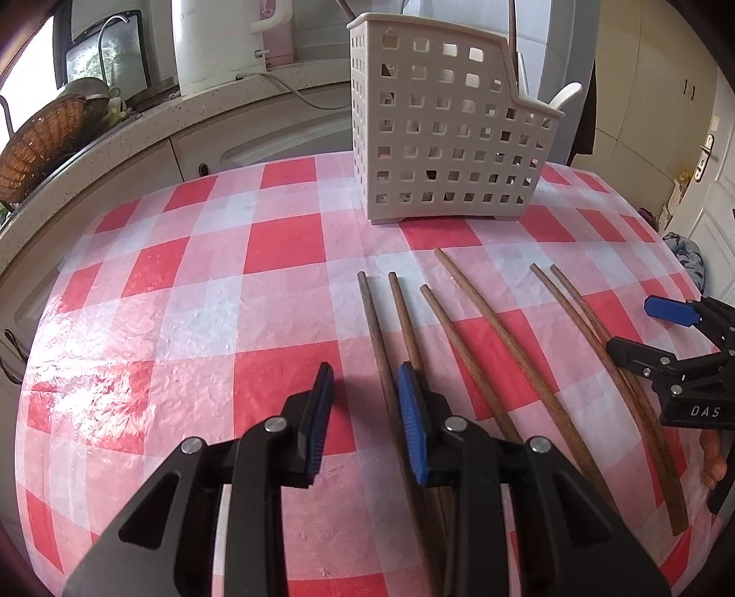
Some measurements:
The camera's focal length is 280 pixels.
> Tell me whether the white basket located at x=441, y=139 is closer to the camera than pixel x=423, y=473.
no
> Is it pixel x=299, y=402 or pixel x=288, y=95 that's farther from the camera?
Looks like pixel x=288, y=95.
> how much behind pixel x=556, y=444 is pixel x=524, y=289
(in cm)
Approximately 6.2 centimeters.
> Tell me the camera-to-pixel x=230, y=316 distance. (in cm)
About 15.2 centimeters from the camera.
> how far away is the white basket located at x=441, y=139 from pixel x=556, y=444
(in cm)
Roughly 18.6 centimeters.
